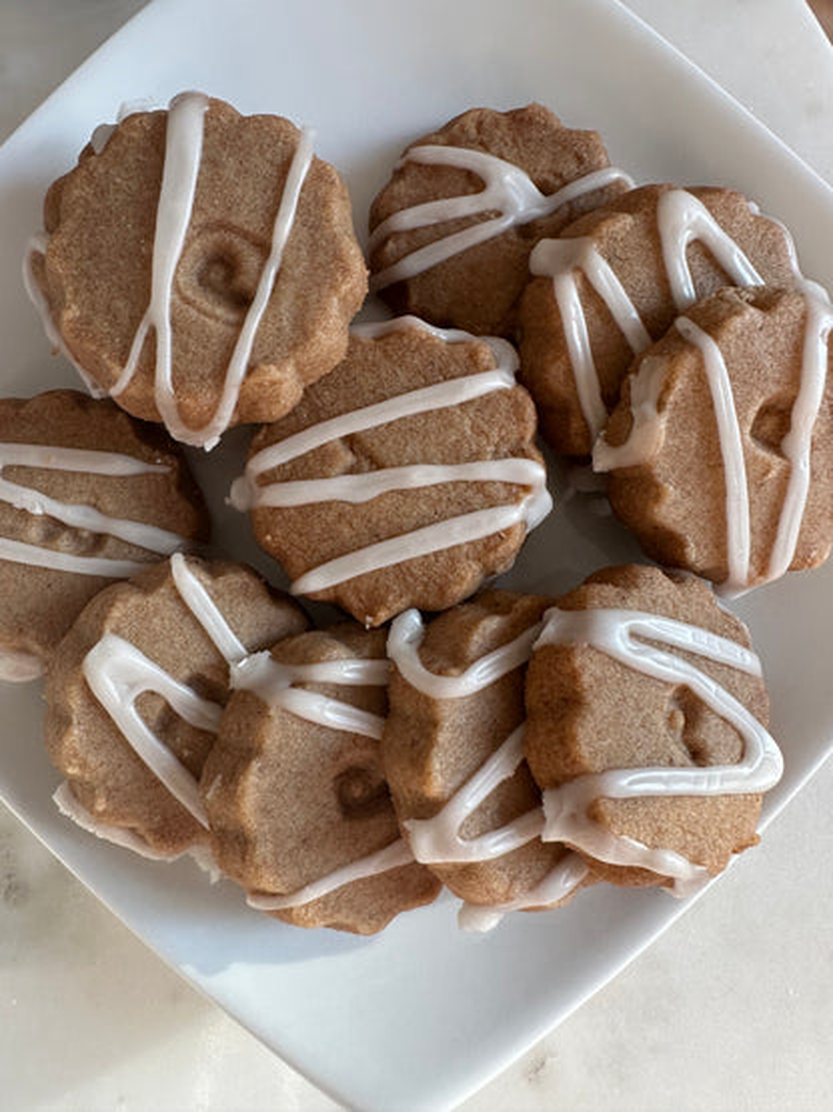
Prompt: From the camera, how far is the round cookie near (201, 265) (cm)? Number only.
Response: 33.6

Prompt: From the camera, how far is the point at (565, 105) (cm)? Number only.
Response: 38.9

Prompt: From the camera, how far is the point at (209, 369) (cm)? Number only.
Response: 33.1

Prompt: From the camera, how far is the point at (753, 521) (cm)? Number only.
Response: 35.9

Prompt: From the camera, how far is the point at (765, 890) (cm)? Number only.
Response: 44.4

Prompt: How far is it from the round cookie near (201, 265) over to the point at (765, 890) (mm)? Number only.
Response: 212

